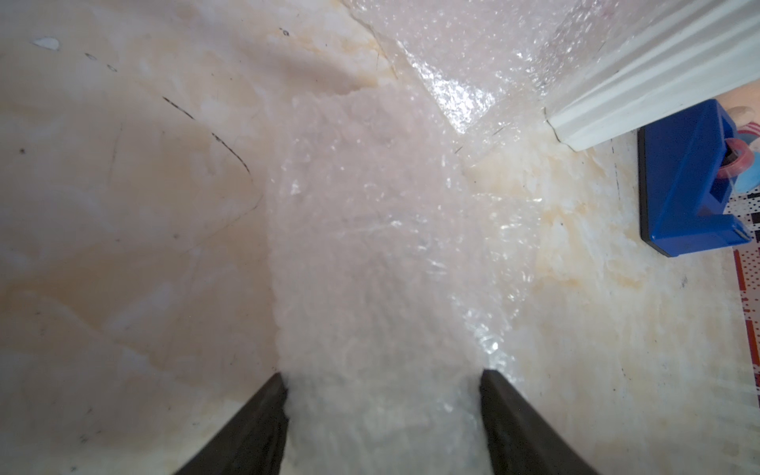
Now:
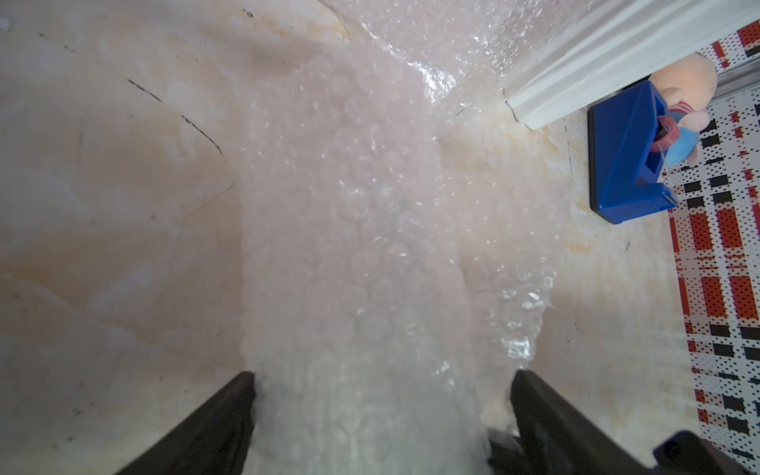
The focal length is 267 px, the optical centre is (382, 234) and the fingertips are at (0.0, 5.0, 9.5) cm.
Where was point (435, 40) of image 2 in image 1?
[474, 57]
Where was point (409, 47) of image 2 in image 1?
[445, 65]
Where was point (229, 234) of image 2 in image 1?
[250, 257]
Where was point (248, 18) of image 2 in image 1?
[284, 36]
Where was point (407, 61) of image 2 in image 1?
[443, 79]
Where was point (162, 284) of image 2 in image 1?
[180, 306]
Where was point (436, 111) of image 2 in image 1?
[471, 131]
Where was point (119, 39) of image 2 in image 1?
[159, 58]
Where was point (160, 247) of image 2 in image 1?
[181, 268]
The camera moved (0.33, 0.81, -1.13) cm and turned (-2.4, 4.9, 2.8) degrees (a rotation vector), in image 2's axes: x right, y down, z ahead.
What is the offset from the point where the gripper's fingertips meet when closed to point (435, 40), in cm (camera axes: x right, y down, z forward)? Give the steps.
Match in image 1: (474, 57)
Lens distortion: small
Without the rotation = (474, 57) rotated by (2.4, -4.9, -2.8) degrees = (442, 41)
Disparity in x = 442 - 435 = 7 px, too small to triangulate
Depth by eye: about 19.2 cm
Right of the camera: about 3.8 cm
Down from the camera: about -13.1 cm
Offset = (right, down, depth) - fingertips = (3.8, -13.1, 19.2) - (0.0, 5.0, 9.5) = (3.8, -18.1, 9.7) cm
Between the fingers? no
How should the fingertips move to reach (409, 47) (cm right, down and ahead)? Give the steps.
Match in image 1: (445, 65)
Lens distortion: small
Without the rotation = (445, 65) rotated by (2.4, -4.9, -2.8) degrees = (414, 49)
Disparity in x = 414 - 409 = 5 px, too small to triangulate
Depth by eye: about 18.4 cm
Right of the camera: about 1.8 cm
Down from the camera: about -12.1 cm
Offset = (right, down, depth) - fingertips = (1.8, -12.1, 18.4) - (0.0, 5.0, 9.5) = (1.8, -17.1, 8.9) cm
Between the fingers? no
